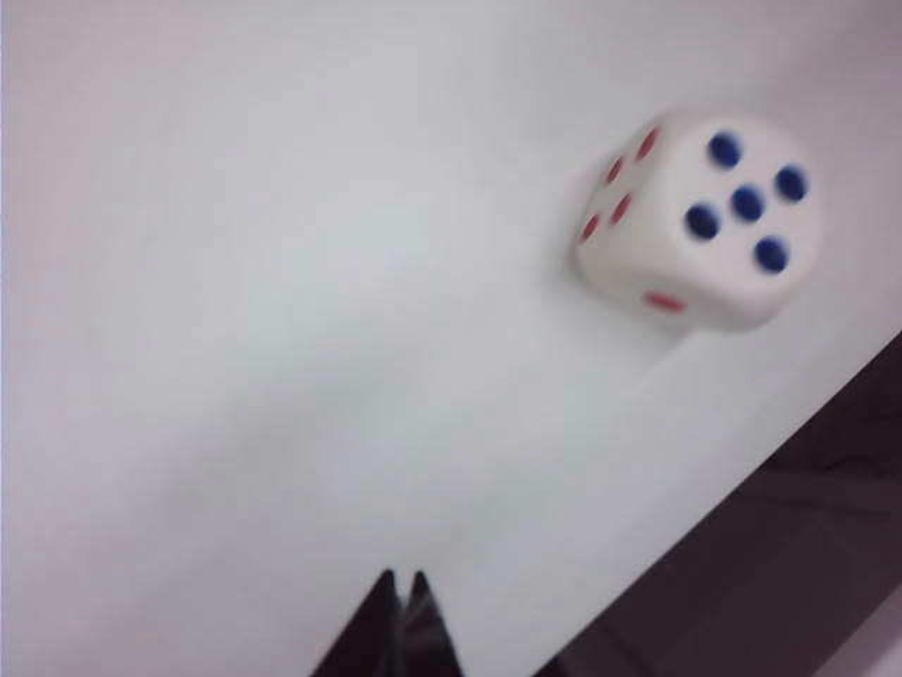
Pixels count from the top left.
Query: Sideways move to line up with the dice, please.
Result: Right by 101mm
Query: How far does the arm still need to advance before the fingertips are even with the dice?
Result: About 180mm
